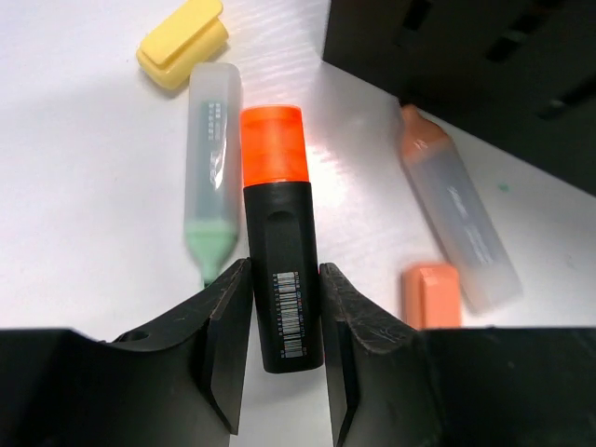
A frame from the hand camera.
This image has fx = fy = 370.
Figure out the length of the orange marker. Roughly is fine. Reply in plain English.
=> End to end, the orange marker spans about 10 centimetres.
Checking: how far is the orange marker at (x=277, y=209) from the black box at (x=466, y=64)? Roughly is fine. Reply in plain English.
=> In the real scene, the orange marker and the black box are separated by 9 centimetres, point to point.
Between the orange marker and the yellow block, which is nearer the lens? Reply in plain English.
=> Comparing the yellow block and the orange marker, the smaller distance from the camera belongs to the orange marker.
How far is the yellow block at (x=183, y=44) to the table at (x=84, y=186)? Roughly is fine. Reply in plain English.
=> The distance from the yellow block to the table is 8 centimetres.
